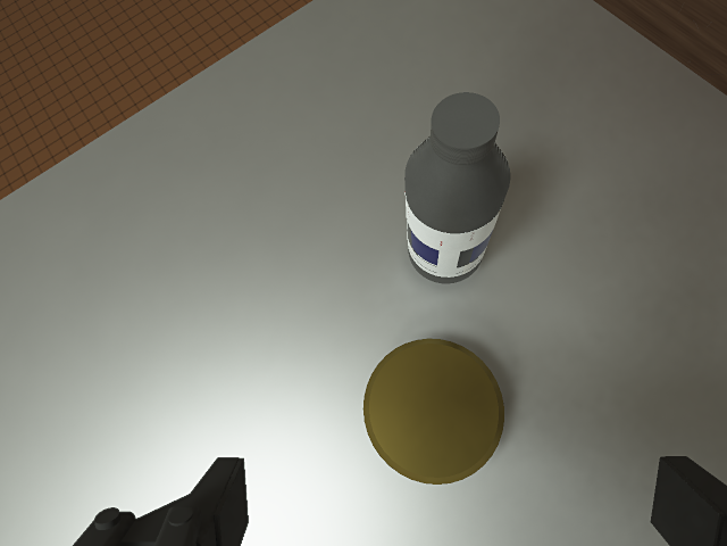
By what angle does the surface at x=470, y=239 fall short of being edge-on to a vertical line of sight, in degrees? 0
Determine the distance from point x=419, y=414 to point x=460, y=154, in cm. 15.4
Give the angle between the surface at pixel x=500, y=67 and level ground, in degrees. 0
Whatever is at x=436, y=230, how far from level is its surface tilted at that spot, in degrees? 90
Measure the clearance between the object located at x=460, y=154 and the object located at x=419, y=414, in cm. 4.7
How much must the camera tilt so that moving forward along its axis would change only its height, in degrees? 20
